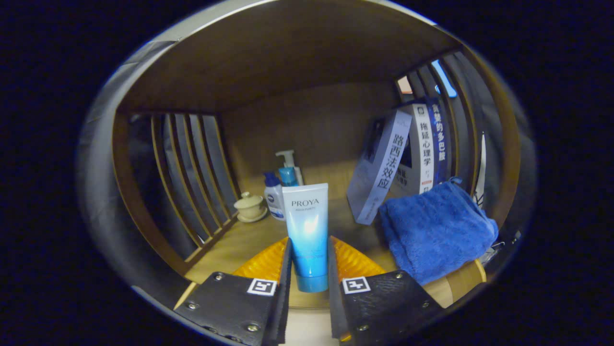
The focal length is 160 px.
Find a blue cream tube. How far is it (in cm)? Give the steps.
Location: (307, 236)
Edge pixels: (290, 240), (328, 237)
Size in the image = √((328 - 290)² + (240 - 237)²) = 38 px
Actual size ≈ 3.3 cm
Distance = focal length × actual size / size in the image = 160 × 3.3 / 38 = 13.9 cm
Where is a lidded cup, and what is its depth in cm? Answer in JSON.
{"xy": [249, 206], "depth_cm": 36.1}
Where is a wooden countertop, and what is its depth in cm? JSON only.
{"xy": [239, 245], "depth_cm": 28.5}
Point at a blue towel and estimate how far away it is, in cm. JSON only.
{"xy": [433, 230], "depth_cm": 14.4}
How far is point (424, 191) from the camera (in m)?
0.244
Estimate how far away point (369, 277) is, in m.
0.065
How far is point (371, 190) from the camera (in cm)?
26.6
